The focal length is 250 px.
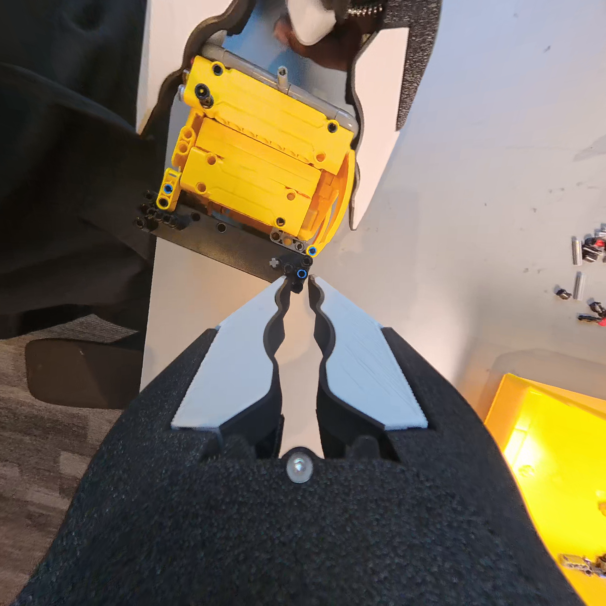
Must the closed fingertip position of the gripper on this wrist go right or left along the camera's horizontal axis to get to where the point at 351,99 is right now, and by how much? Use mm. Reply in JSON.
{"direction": "right", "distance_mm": 26}

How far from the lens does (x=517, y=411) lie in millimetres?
208

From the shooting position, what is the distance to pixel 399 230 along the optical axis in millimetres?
242

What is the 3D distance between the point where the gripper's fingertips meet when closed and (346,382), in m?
0.088

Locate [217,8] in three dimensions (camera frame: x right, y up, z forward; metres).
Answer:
(-0.039, 0.135, 0.117)

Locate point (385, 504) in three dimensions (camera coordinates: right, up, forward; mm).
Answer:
(15, -37, 47)

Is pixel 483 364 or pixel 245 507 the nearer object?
pixel 245 507

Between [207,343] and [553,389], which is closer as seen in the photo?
[207,343]

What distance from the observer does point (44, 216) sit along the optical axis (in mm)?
208

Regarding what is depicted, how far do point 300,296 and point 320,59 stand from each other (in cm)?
17.8

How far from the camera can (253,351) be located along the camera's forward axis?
85mm

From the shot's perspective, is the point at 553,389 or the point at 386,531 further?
the point at 553,389

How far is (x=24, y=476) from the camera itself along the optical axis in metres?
1.185

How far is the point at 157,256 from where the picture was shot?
262 mm

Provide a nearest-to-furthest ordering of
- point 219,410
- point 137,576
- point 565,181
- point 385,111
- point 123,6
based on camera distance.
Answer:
point 137,576 < point 219,410 < point 385,111 < point 123,6 < point 565,181

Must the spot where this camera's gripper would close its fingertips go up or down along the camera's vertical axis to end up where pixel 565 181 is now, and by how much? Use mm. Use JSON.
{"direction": "up", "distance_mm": 94}

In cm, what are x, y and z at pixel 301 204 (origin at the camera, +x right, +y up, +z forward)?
(-0.1, 5.8, 15.0)

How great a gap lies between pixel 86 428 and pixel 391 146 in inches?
60.89

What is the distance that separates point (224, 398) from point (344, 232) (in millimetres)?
209

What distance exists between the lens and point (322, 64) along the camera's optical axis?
0.560 ft

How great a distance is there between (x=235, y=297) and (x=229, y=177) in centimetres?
13.7

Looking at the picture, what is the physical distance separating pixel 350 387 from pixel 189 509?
0.150ft

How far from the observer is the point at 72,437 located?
113.7cm

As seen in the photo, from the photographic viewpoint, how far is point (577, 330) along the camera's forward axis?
24.3cm

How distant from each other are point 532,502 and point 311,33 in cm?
44.9

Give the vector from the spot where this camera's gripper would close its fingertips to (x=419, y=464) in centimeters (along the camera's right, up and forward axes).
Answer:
(2.5, -5.0, -9.7)

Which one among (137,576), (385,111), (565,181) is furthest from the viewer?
(565,181)
